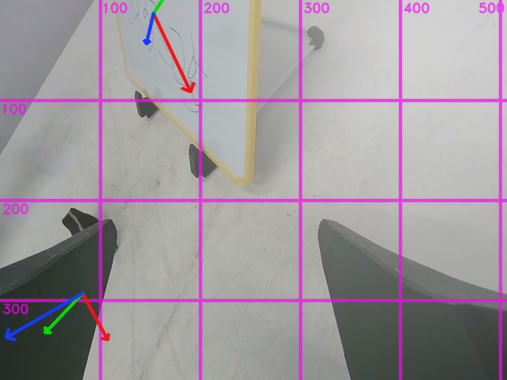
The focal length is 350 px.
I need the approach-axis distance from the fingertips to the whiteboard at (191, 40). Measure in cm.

18.6 centimeters

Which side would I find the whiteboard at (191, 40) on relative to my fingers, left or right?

left

